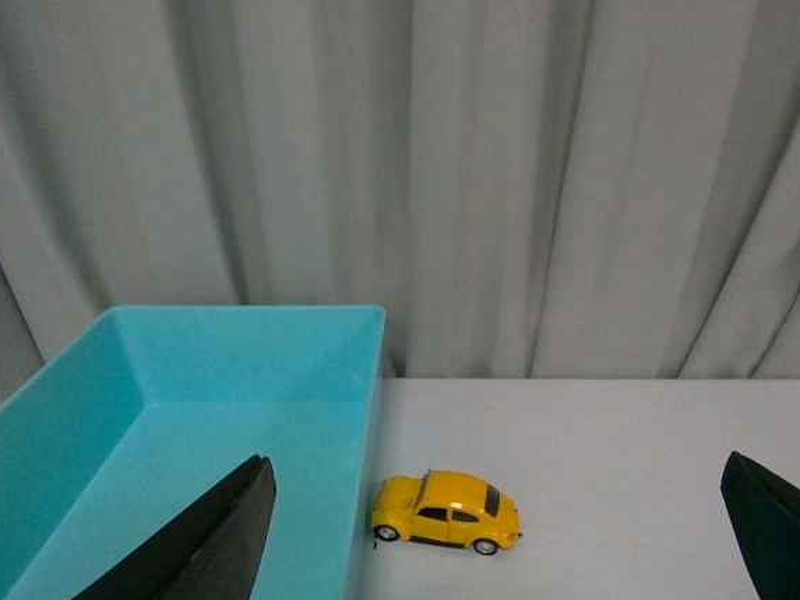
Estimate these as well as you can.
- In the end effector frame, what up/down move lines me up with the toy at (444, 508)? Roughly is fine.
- down by 22 cm
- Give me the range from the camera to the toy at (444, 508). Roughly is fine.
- 38 cm
